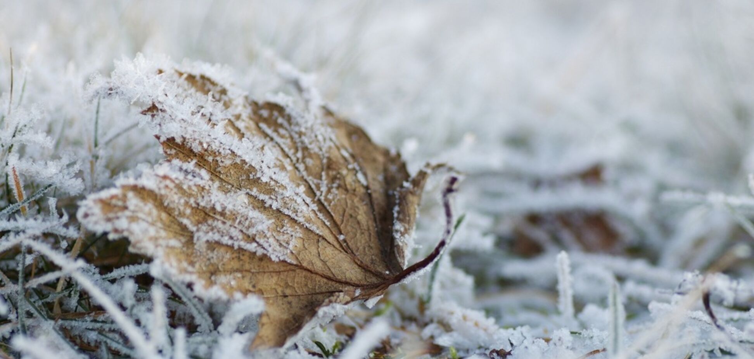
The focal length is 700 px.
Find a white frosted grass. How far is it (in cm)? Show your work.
Position in the image: (565, 289)
Edge pixels: (562, 251), (569, 326)
Apparent size = sqrt((569 - 562)^2 + (326 - 251)^2) = 75 px
Physical size ≈ 1.6 cm
Depth = focal length * physical size / apparent size = 700 * 1.6 / 75 = 14.9 cm
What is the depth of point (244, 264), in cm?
12.3
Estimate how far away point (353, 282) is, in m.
0.131
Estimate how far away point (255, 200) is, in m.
0.131
